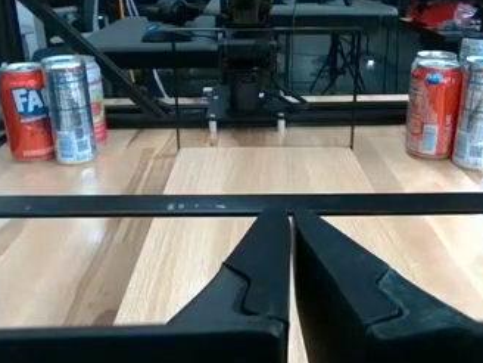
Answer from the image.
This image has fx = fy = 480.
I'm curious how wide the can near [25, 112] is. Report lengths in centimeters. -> Roughly 6.0 centimeters.
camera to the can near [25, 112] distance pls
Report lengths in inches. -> Roughly 23.8 inches.
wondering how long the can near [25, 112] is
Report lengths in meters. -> Roughly 0.124 meters.
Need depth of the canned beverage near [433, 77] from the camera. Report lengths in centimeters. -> Roughly 59.6 centimeters.
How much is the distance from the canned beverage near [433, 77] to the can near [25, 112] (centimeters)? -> Roughly 51.8 centimeters.
